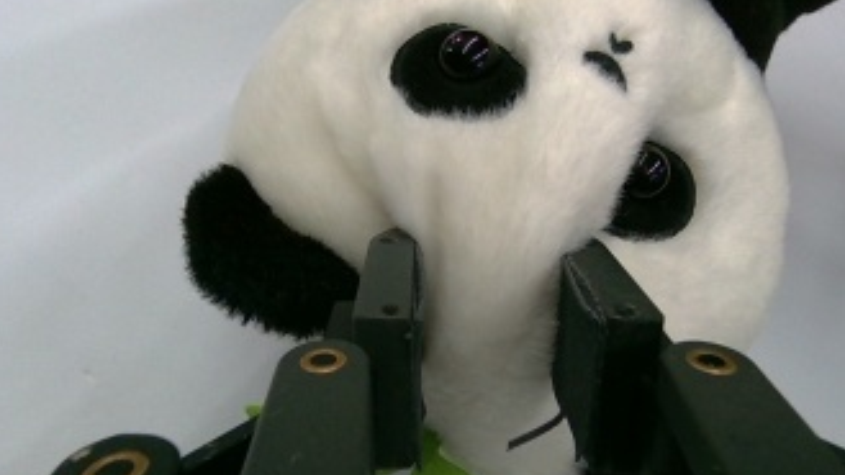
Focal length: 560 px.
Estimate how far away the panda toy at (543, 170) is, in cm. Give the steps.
Physical size ≈ 12.1 cm
Edges: (249, 79), (781, 244)
Apparent size = sqrt((781 - 249)^2 + (244 - 79)^2) = 557 px
Depth = focal length * physical size / apparent size = 560 * 12.1 / 557 = 12.2 cm
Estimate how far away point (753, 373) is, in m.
0.07
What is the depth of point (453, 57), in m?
0.11
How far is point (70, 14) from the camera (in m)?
0.23
